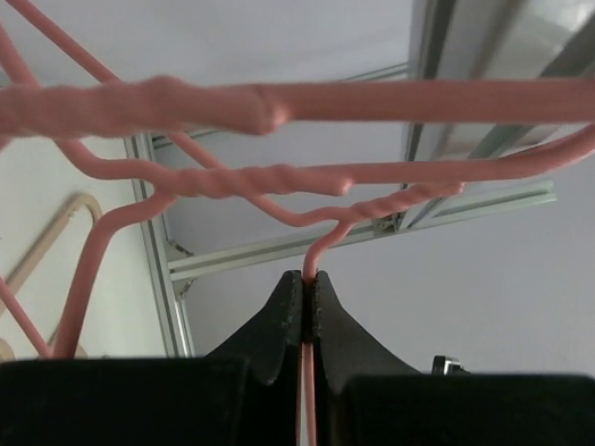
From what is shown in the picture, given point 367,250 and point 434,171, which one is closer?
point 434,171

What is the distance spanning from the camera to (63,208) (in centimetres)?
65.2

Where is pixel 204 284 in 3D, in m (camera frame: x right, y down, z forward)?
(-0.207, 0.137, 0.994)

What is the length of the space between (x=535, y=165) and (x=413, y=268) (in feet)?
2.772

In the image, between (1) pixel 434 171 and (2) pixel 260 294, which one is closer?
(1) pixel 434 171

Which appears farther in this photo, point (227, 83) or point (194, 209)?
point (194, 209)

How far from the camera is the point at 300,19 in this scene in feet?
2.039

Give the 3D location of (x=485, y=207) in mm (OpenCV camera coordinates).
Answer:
(314, -26, 735)

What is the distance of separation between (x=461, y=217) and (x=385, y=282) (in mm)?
235

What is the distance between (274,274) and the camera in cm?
96.3

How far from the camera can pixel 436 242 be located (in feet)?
2.939

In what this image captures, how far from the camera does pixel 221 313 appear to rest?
986mm

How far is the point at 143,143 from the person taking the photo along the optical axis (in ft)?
2.845

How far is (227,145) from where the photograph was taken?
991 millimetres

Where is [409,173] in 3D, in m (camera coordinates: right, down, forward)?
(0.024, -0.011, 0.093)

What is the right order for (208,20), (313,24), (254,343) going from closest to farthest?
(254,343)
(208,20)
(313,24)

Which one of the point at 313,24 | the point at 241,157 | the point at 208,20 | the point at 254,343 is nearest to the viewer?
the point at 254,343

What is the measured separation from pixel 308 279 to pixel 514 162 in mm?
70

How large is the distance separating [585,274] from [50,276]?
92.2cm

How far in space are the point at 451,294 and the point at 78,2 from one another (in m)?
0.784

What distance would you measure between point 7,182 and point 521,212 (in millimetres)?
867

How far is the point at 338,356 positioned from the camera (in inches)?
3.14

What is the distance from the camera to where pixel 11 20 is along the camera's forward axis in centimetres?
50.6
